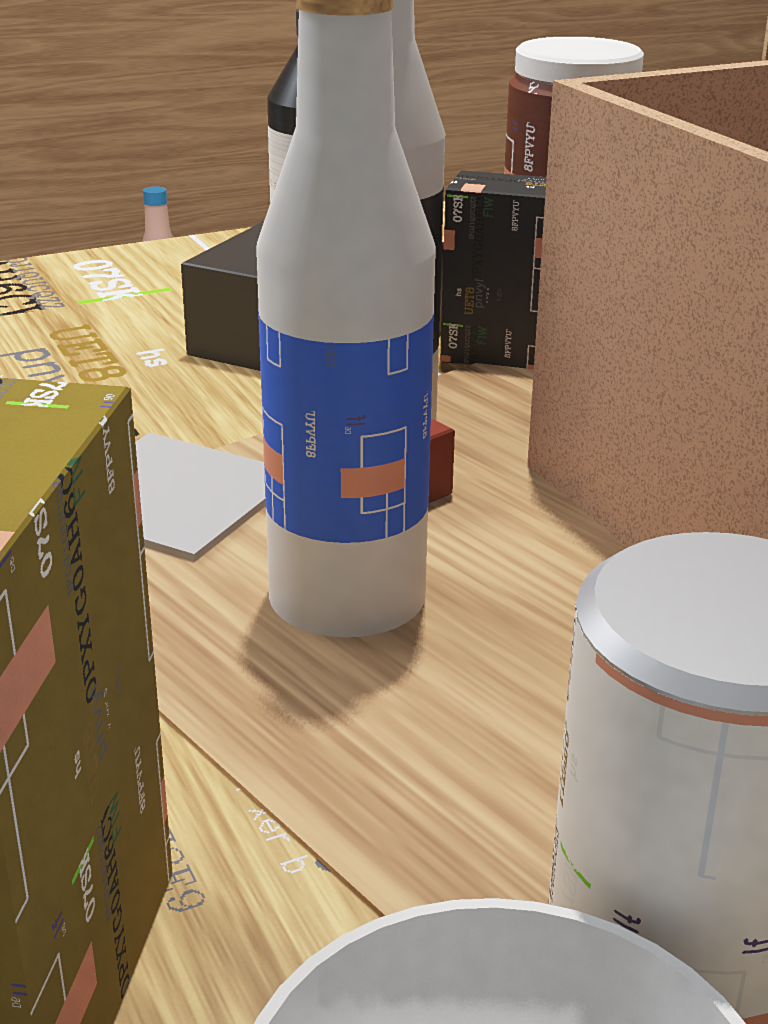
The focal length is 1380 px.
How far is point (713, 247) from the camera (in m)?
0.47
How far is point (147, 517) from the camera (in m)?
0.57
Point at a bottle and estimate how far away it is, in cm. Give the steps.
Pixel: (346, 341)
Endpoints: (259, 318), (433, 318)
Size in the image = 433 - 259 = 174 px
True size ≈ 5.8 cm
Distance from the camera = focal length × true size / size in the image = 1380 × 5.8 / 174 = 46.0 cm
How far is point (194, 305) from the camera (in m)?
0.72
